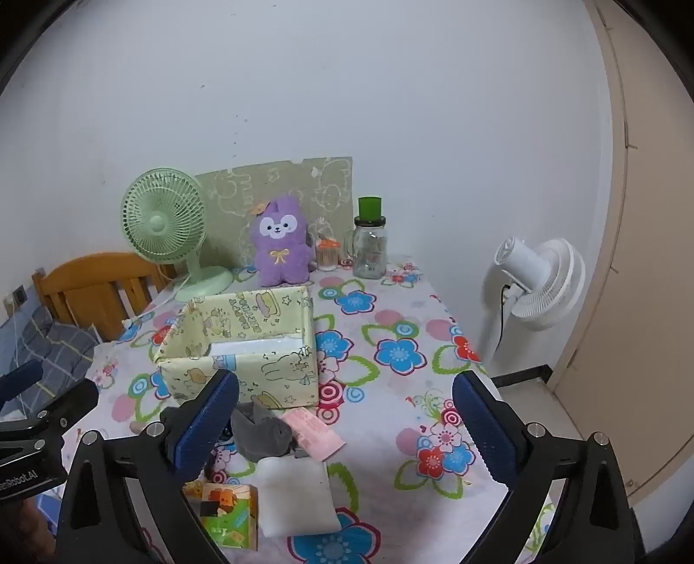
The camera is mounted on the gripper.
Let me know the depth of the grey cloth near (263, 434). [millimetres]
232 mm
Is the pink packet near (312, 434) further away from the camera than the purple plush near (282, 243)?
No
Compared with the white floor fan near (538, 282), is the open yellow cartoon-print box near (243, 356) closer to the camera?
Yes
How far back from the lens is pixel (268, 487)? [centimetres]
20.1 cm
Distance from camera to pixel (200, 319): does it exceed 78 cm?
No
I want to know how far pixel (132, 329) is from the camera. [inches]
18.4 in
